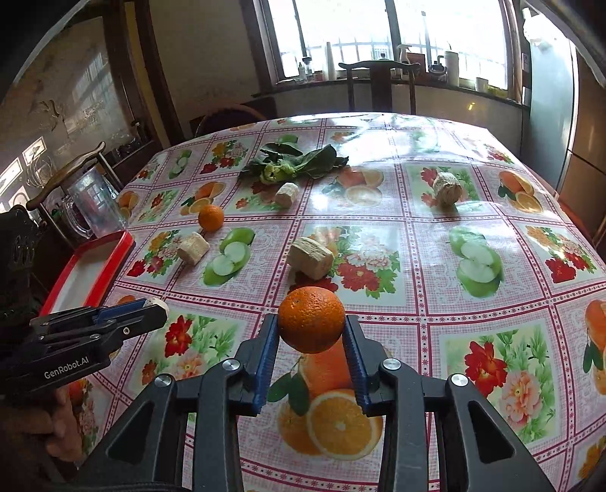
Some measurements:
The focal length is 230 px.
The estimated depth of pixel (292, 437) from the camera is 11.3cm.
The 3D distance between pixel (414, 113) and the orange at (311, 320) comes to 140.9cm.
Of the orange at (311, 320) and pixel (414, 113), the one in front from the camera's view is the orange at (311, 320).
